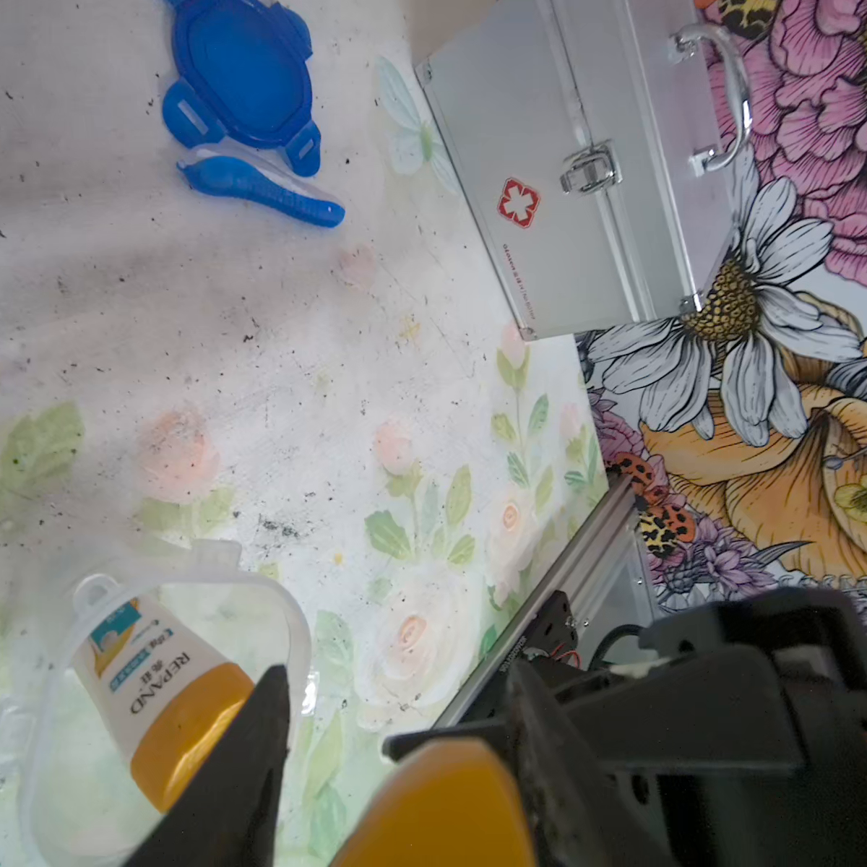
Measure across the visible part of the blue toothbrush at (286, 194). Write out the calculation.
Physical size ~ 10.3 cm
Opposite edges: (183, 165), (344, 211)
Size in the image = sqrt((344 - 183)**2 + (211 - 165)**2) = 167 px
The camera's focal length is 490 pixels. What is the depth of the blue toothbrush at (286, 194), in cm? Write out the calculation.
Distance from the camera = focal length * physical size / size in the image = 490 * 10.3 / 167 = 30.2 cm
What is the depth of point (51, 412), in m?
0.23
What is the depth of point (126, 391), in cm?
25.5
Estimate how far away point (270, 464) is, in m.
0.31
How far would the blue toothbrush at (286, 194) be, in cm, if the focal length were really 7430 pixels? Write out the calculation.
Distance from the camera = focal length * physical size / size in the image = 7430 * 10.3 / 167 = 458.3 cm
